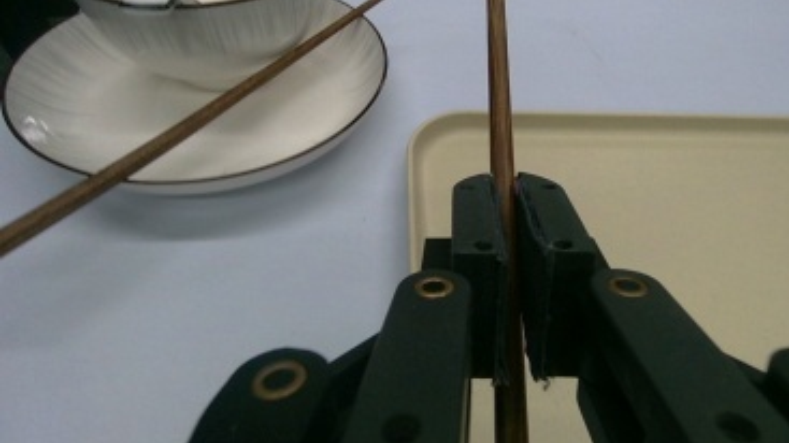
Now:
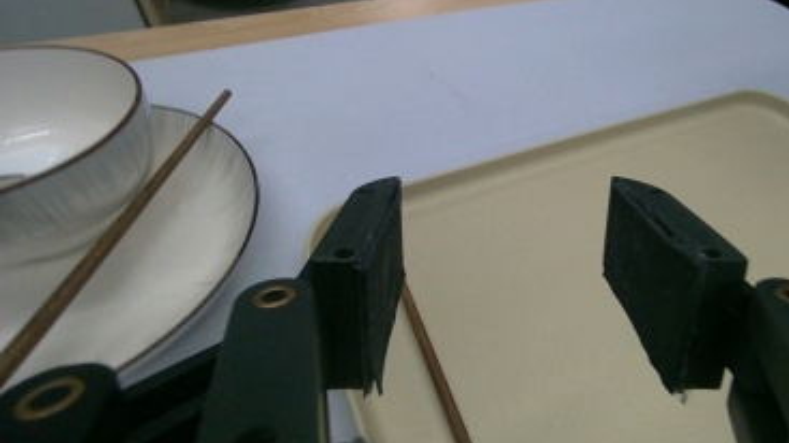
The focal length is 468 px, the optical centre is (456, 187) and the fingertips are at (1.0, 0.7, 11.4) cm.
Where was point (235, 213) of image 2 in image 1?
[358, 96]
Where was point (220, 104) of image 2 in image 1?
[373, 2]
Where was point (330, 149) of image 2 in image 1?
[457, 70]
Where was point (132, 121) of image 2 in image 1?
out of view
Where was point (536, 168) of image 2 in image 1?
[658, 137]
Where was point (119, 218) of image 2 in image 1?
[269, 66]
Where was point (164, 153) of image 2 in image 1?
[318, 27]
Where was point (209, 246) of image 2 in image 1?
[330, 116]
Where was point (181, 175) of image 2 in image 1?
[327, 51]
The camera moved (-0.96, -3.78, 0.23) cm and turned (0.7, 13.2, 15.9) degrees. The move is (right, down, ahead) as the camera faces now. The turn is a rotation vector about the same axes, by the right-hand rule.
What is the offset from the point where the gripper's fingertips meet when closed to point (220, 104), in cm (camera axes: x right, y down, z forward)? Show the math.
In image 1: (373, 2)
Lens distortion: small
Corrected for the turn = (373, 2) rotated by (-0.7, -13.2, -15.9) degrees = (204, 41)
Shift in y = 41 − 104 = -63 px
Pixels from centre = 41 − 187 = -146 px
Depth = (focal length × move down − pixels from centre × move ahead) / shift = (468 × (-3.78) − (-146) × 0.23) / (-63) = (-1769.04 − (-33.58)) / (-63) = -1735.46 / (-63) = 27.5 cm
Right of the camera = (x − centre x) × depth / focal length = (220 − 456) × 27.5 / 468 = -13.9 cm
Down from the camera = (y − centre y) × depth / focal length = (104 − 187) × 27.5 / 468 = -4.9 cm
Offset = (right, down, depth) − fingertips = (-13.9, -4.9, 27.5) − (1.0, 0.7, 11.4) = (-14.9, -5.6, 16.1) cm
Would closing now pinch that exact spot? no
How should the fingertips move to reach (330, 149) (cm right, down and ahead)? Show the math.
In image 1: (457, 70)
Lens distortion: small
Corrected for the turn = (457, 70) rotated by (-0.7, -13.2, -15.9) degrees = (316, 92)
Shift in y = 92 − 149 = -57 px
Pixels from centre = 92 − 187 = -95 px
Depth = (focal length × move down − pixels from centre × move ahead) / shift = (468 × (-3.78) − (-95) × 0.23) / (-57) = (-1769.04 − (-21.85)) / (-57) = -1747.19 / (-57) = 30.7 cm
Right of the camera = (x − centre x) × depth / focal length = (330 − 456) × 30.7 / 468 = -8.3 cm
Down from the camera = (y − centre y) × depth / focal length = (149 − 187) × 30.7 / 468 = -2.5 cm
Offset = (right, down, depth) − fingertips = (-8.3, -2.5, 30.7) − (1.0, 0.7, 11.4) = (-9.3, -3.2, 19.3) cm
Would closing now pinch that exact spot? no
